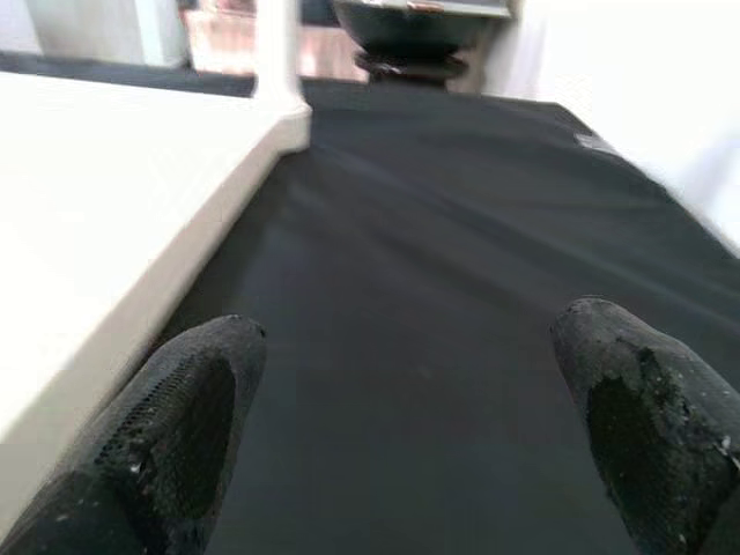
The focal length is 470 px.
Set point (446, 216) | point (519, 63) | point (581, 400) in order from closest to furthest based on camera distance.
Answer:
point (581, 400)
point (446, 216)
point (519, 63)

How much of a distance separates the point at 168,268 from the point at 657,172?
0.470 metres

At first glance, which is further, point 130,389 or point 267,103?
point 267,103

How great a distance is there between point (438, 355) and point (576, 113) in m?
0.582

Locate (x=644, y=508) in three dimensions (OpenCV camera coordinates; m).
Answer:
(0.041, 0.035, 0.070)

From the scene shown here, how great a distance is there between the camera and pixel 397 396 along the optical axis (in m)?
0.210

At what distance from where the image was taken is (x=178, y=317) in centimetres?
23.6

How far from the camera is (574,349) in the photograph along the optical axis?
3.55 inches

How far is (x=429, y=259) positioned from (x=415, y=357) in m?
0.097

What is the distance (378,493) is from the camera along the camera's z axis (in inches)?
6.68

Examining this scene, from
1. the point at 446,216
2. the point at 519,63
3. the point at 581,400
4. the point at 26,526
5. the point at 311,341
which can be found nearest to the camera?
the point at 26,526

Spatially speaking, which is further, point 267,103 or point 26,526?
point 267,103

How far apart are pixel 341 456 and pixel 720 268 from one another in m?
0.319

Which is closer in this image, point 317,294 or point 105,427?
point 105,427

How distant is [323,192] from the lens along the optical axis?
1.283 feet

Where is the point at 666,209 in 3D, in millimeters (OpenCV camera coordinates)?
(270, -57, 428)

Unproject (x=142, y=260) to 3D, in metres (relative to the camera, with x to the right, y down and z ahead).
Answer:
(-0.114, -0.006, 0.238)

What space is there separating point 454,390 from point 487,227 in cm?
17.8

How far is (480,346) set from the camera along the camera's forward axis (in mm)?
243

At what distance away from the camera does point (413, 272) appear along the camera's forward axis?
0.974 ft

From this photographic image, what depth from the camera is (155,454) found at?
61 millimetres

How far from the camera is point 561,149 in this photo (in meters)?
0.552

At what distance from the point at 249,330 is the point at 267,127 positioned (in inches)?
14.33
